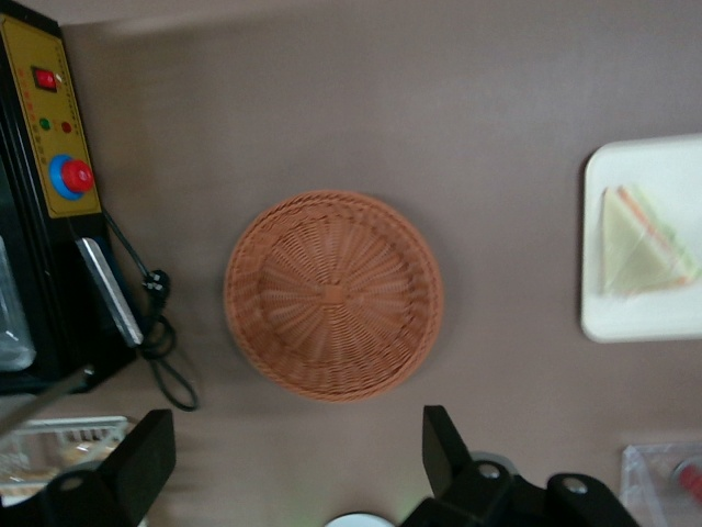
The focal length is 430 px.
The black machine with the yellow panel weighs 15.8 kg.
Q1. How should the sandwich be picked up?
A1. Gently, without squeezing it

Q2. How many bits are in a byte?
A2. Eight

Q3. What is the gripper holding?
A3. Nothing

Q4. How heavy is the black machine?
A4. 15.8 kg

Q5. Which object lies further away from the lens, pixel <143, 56> or pixel <321, 423>? Return JSON.
A5. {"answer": "pixel <321, 423>"}

Q6. I'd like the distance from the camera to the round orange-brown wicker basket located at <335, 294>. In centimetres, please. Return JSON.
A6. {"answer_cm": 60.4}

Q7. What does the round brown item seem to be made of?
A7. It seems to be made of woven wicker.

